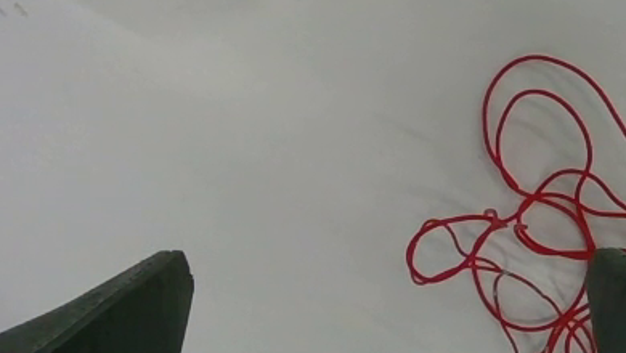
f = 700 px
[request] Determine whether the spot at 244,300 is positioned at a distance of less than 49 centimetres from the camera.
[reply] Yep
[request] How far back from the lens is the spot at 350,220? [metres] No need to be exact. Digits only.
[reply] 0.32
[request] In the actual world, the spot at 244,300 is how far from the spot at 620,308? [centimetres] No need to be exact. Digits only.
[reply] 25
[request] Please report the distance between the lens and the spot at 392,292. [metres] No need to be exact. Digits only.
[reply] 0.31
